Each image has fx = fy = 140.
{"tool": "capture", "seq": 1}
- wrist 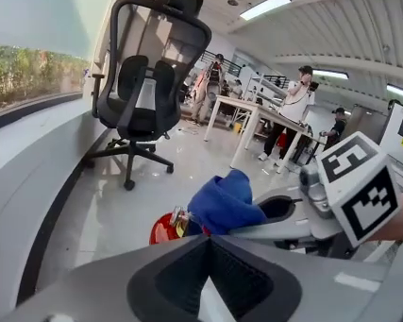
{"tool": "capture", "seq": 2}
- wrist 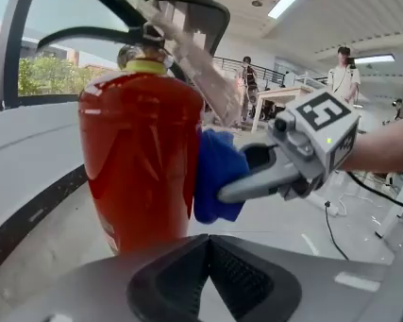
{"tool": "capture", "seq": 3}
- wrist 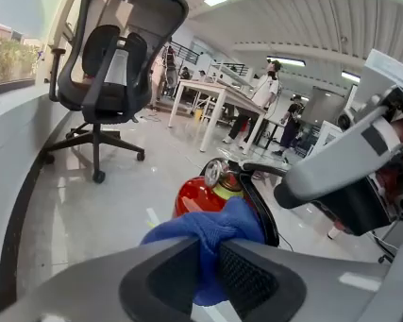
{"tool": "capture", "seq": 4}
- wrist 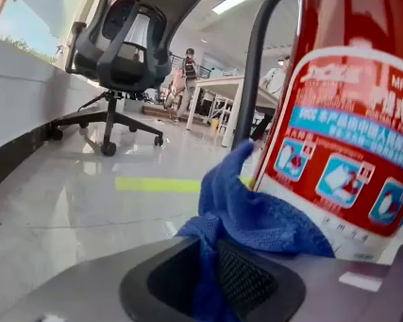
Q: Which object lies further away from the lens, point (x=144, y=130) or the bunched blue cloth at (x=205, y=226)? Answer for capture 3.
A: point (x=144, y=130)
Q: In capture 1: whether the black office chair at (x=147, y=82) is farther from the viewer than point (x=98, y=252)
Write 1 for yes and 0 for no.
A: 1
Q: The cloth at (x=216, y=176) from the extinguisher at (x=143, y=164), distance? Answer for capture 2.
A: ~3.3 in
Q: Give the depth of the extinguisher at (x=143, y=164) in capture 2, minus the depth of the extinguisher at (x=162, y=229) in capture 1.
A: -4.2 in
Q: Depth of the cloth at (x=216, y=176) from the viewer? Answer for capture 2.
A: ~6.5 in
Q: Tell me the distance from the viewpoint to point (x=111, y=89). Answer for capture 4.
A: ~22.1 in
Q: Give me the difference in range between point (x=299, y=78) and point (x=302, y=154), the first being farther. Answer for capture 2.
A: ~127.8 in
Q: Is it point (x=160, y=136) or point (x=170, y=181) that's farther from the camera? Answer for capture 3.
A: point (x=160, y=136)
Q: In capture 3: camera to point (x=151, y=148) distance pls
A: ~50.4 in
